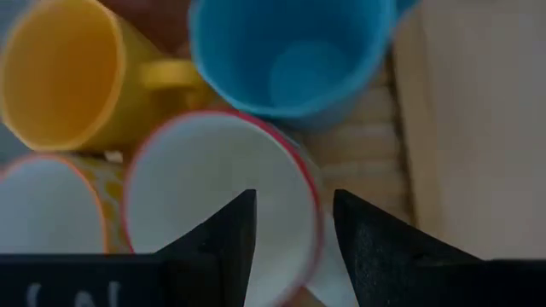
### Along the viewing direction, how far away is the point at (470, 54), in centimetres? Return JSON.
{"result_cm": 18.9}

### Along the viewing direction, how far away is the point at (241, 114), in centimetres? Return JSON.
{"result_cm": 12.3}

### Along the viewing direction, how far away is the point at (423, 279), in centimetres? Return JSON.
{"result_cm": 5.5}

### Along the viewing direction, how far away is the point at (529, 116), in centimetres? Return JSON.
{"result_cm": 17.8}

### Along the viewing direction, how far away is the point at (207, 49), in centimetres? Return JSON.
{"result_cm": 13.9}

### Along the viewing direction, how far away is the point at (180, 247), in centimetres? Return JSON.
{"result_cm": 6.2}

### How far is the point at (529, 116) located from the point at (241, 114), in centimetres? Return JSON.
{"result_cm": 18.9}

